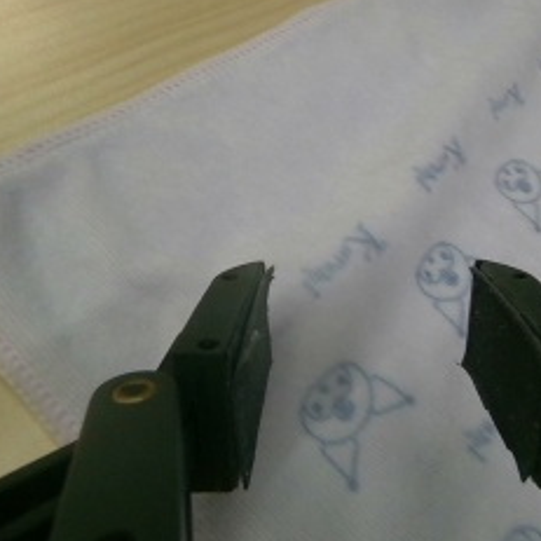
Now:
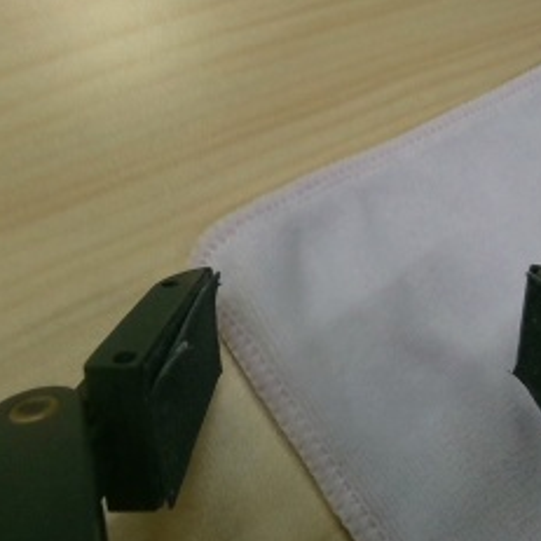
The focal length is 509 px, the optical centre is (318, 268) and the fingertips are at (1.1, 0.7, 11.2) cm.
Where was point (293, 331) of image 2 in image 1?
[9, 283]
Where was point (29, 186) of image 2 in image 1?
out of view
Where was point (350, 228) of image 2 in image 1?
[76, 184]
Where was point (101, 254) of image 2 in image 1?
out of view
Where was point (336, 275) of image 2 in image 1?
[59, 228]
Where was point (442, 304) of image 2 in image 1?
[170, 242]
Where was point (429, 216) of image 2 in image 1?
[162, 165]
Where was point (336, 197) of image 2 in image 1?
[61, 158]
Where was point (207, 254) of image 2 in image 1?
out of view
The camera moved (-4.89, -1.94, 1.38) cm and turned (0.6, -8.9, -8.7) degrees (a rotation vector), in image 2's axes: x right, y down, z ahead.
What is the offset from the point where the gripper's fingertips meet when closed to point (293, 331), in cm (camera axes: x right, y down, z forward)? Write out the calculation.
Same point in image 1: (9, 283)
Lens distortion: small
With the camera's turn undone = (9, 283) rotated by (-0.6, 8.9, 8.7) degrees = (109, 249)
Shift in x = 109 - 293 = -184 px
Pixels from centre = 109 - 318 = -209 px
Depth = (focal length × move right - pixels from centre × move ahead) / shift = (509 × (-4.89) - (-209) × 1.38) / (-184) = (-2489.01 - (-288.42)) / (-184) = -2200.59 / (-184) = 12.0 cm
Right of the camera = (x - centre x) × depth / focal length = (293 - 318) × 12.0 / 509 = -0.6 cm
Down from the camera = (y - centre y) × depth / focal length = (331 - 268) × 12.0 / 509 = 1.5 cm
From the fingertips = (right, down, depth) - fingertips = (-0.6, 1.5, 12.0) - (1.1, 0.7, 11.2) = (-1.7, 0.8, 0.8) cm
If I closed now, would that point be between the fingertips? maybe
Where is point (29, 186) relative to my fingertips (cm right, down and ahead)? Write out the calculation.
Same point in image 1: out of view, so can't triangulate
Depth by eye ≈ 12.4 cm
Right of the camera = (x - centre x) × depth / focal length = (29 - 318) × 12.4 / 509 = -7.0 cm
Down from the camera = (y - centre y) × depth / focal length = (186 - 268) × 12.4 / 509 = -2.0 cm
From the fingertips = (right, down, depth) - fingertips = (-7.0, -2.0, 12.4) - (1.1, 0.7, 11.2) = (-8.1, -2.7, 1.2) cm
If I closed now, would that point be between the fingertips? no
